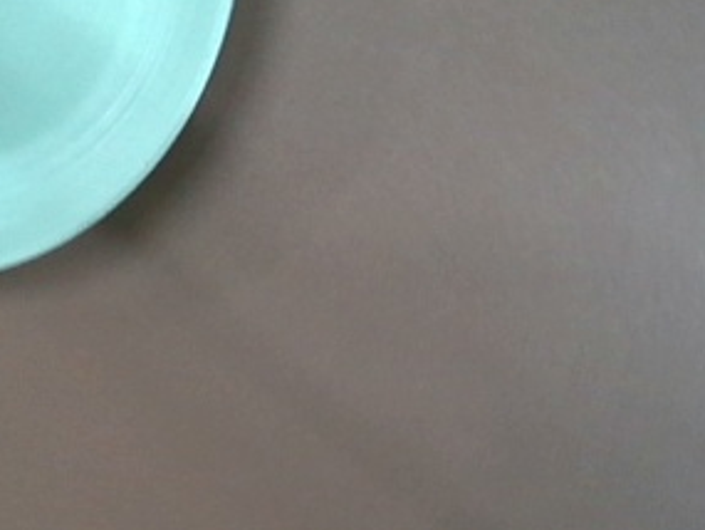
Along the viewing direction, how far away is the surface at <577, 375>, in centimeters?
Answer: The distance from the camera to the surface at <577, 375> is 30.3 centimeters.
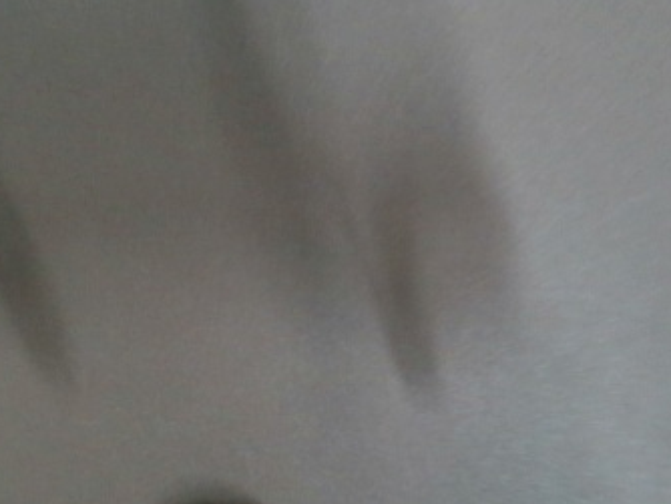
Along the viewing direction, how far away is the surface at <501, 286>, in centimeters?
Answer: The distance from the camera to the surface at <501, 286> is 19.0 centimeters.
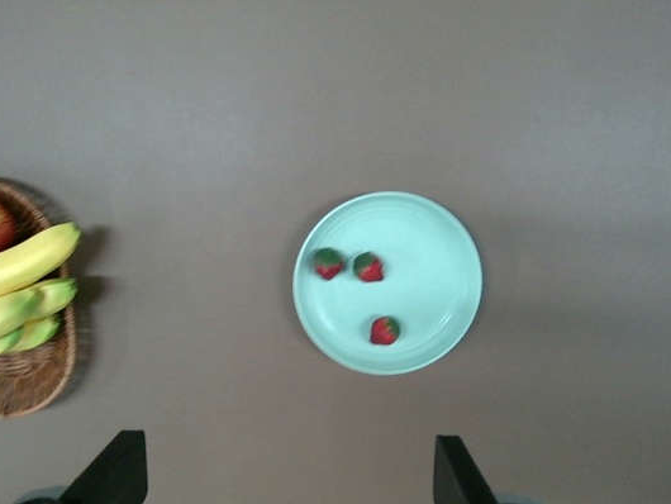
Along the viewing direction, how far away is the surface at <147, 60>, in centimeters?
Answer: The distance from the camera to the surface at <147, 60> is 51.9 centimeters.
